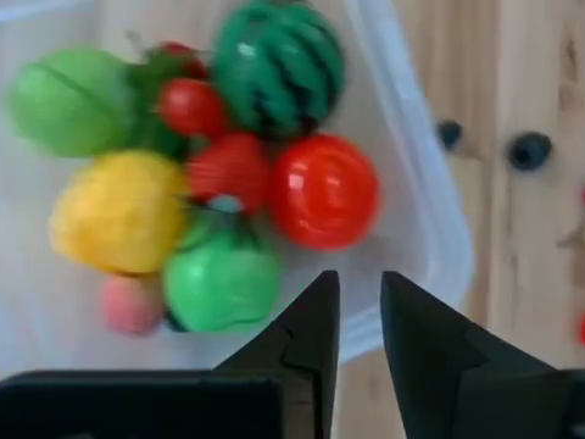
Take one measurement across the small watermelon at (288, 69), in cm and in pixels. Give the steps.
Real span ~ 5.6 cm
Endpoints: (210, 69), (344, 69)
Span in the image = 344 - 210 = 134 px
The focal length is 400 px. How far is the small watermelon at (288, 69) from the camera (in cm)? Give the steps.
Distance from the camera = focal length * real span / span in the image = 400 * 5.6 / 134 = 16.7 cm
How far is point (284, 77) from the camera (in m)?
0.156
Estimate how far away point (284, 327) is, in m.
0.071
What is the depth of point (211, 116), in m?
0.164
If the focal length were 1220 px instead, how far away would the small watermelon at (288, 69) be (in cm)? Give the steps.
Distance from the camera = focal length * real span / span in the image = 1220 * 5.6 / 134 = 51.0 cm
